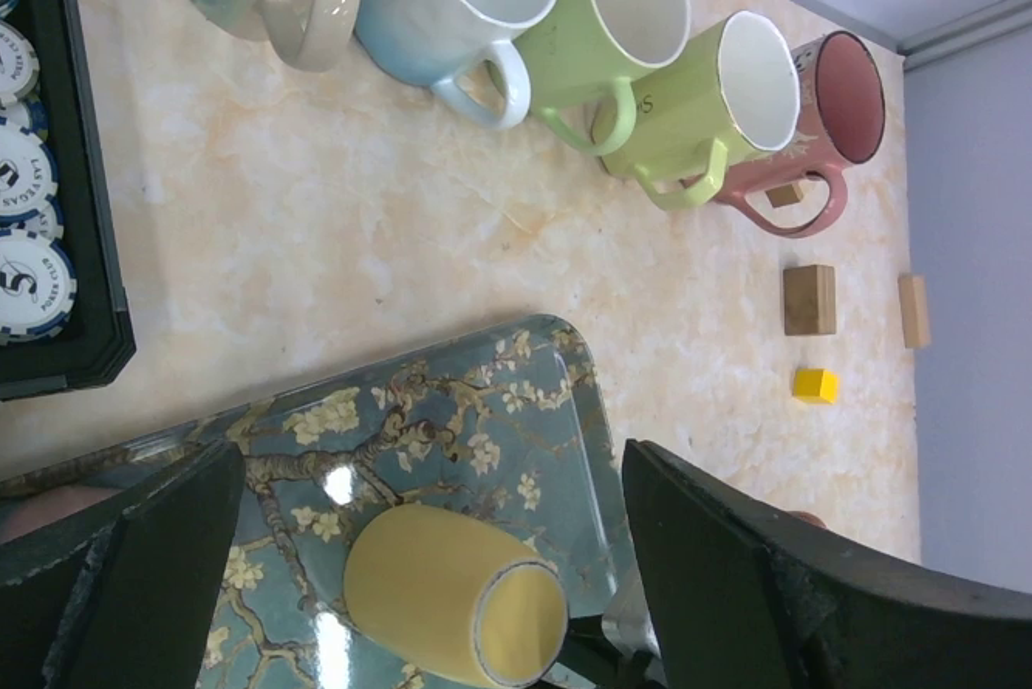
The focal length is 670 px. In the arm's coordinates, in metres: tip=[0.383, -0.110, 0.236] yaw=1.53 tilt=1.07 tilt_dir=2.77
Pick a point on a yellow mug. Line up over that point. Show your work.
Yellow mug: at (454, 595)
Going straight down, the gripper lands at: (207, 449)
Gap right in the picture ≈ 0.088 m
Gap up in the picture ≈ -0.063 m
Picture right, in the arm's axes = (cos(yaw), sin(yaw)) = (cos(1.53), sin(1.53)) = (0.041, 0.999)
Picture up, in the arm's axes = (-sin(yaw), cos(yaw)) = (-0.999, 0.041)
Move = gap right × picture right + gap up × picture up = 0.088 × (0.041, 0.999) + (-0.063) × (-0.999, 0.041) = (0.067, 0.085) m
Target = tip + move = (0.383, -0.110) + (0.067, 0.085) = (0.450, -0.025) m
Length of the move = √(0.067² + 0.085²) = 0.108 m
Lined up before the move (within 0.02 m)? 0.108 ≥ 0.02, so no
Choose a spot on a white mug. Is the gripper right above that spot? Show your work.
White mug: at (426, 37)
Going straight down, the gripper lands at: (207, 449)
Gap right in the picture ≈ 0.087 m
Gap up in the picture ≈ 0.212 m
Picture right, in the arm's axes = (cos(yaw), sin(yaw)) = (cos(1.53), sin(1.53)) = (0.041, 0.999)
Picture up, in the arm's axes = (-sin(yaw), cos(yaw)) = (-0.999, 0.041)
Move = gap right × picture right + gap up × picture up = 0.087 × (0.041, 0.999) + 0.212 × (-0.999, 0.041) = (-0.208, 0.096) m
Target = tip + move = (0.383, -0.110) + (-0.208, 0.096) = (0.175, -0.014) m
Length of the move = √((-0.208)² + 0.096²) = 0.229 m
Lined up (within 0.02 m)? 0.229 ≥ 0.02, so no
